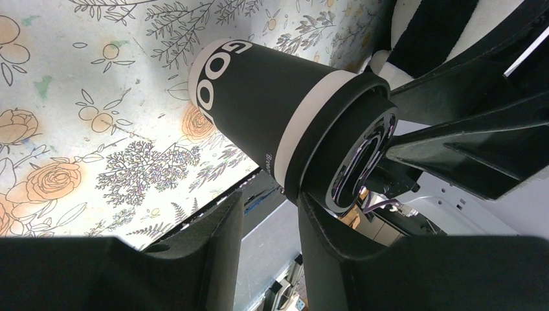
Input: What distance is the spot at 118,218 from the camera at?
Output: Approximately 212 mm
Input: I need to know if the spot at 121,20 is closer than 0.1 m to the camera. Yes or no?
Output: No
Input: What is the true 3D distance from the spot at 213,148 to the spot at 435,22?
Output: Approximately 267 mm
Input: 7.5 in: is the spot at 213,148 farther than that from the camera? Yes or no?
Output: Yes
